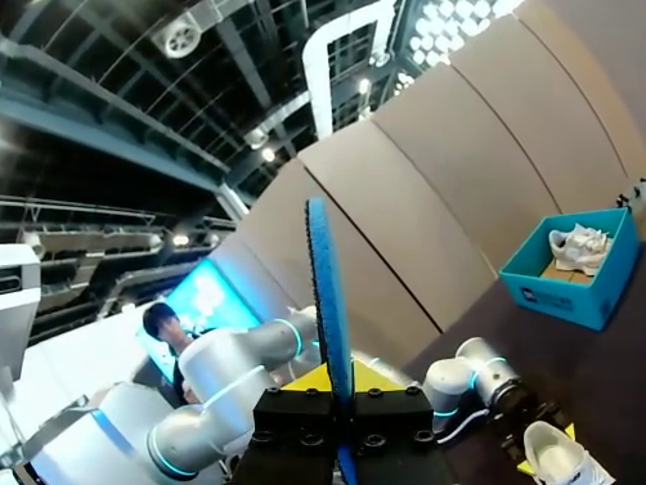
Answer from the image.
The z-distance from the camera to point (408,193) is 1.84 m.
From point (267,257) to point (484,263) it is 1.73 m.
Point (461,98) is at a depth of 1.64 m.
